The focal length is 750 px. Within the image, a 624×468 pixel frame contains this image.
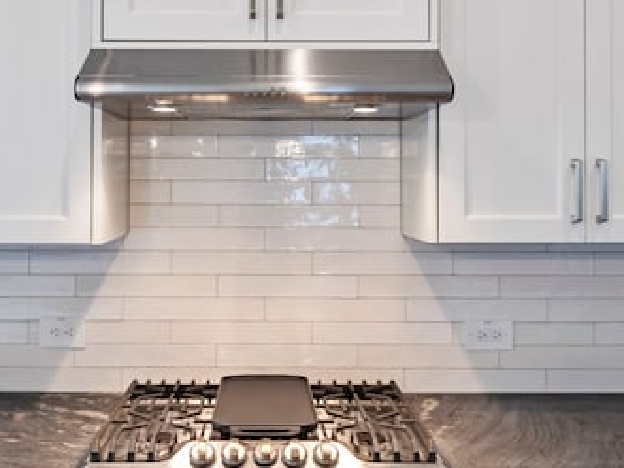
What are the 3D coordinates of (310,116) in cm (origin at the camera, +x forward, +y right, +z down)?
(205, -1, -33)

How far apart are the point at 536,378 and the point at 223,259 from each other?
0.94 meters

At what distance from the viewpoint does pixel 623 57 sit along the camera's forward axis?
1.77 m

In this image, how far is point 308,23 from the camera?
167cm

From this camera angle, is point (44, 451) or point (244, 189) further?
point (244, 189)

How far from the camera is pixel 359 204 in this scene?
6.96 feet

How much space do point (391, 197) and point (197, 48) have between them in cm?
74

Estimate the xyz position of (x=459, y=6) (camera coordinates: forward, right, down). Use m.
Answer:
(1.74, 0.34, -0.53)

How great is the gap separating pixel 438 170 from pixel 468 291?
51cm

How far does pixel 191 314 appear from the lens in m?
2.11

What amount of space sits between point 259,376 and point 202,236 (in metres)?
0.41

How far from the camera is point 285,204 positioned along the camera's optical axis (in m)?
2.11

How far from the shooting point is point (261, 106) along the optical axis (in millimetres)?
1790

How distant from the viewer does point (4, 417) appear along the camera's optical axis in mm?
1851

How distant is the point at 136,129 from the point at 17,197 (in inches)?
17.6

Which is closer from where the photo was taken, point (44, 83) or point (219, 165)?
point (44, 83)

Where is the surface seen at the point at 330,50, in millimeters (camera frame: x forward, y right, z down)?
(1670, 42, -417)

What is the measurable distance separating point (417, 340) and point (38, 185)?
3.65ft

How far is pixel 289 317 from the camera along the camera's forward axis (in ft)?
6.97

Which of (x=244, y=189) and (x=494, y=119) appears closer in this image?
(x=494, y=119)

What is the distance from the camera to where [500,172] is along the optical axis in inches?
69.7
